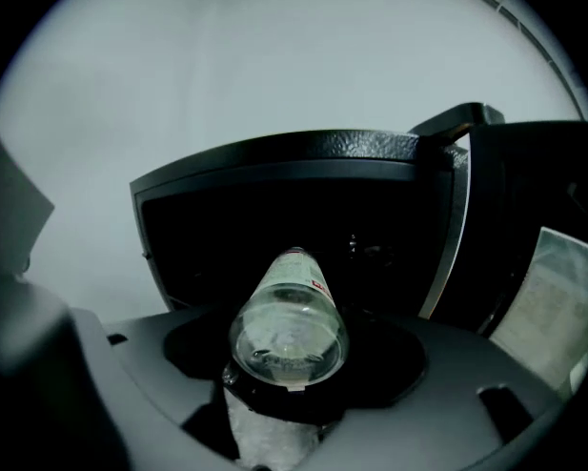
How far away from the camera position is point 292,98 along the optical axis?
345mm

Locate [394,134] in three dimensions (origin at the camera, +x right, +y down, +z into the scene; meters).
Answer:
(0.068, -0.067, 0.074)

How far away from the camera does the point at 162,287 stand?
0.575 feet

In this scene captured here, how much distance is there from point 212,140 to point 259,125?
0.633ft

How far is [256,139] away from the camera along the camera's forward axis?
0.092 m

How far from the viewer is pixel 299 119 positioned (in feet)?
1.200

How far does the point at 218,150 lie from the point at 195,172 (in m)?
0.032

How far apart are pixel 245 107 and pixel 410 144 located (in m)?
0.536

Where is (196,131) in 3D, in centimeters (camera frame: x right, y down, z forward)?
(-36.1, -38.7, 40.2)

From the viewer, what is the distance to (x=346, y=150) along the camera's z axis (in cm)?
8.5

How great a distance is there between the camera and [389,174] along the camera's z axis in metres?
0.084

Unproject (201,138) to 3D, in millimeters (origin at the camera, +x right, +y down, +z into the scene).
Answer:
(-346, -362, 422)

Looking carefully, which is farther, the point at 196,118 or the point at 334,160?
the point at 196,118

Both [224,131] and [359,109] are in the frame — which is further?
[224,131]

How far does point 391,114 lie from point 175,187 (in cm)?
54.9

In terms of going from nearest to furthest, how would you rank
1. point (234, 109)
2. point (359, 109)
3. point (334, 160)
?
1. point (334, 160)
2. point (359, 109)
3. point (234, 109)

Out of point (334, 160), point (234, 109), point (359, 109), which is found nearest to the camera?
point (334, 160)

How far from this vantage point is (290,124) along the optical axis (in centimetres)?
37.5

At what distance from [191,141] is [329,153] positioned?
0.585m

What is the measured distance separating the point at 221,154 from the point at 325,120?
1.322 ft

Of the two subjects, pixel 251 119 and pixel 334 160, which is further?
pixel 251 119

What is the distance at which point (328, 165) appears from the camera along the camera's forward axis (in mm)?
91

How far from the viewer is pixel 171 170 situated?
11.4cm
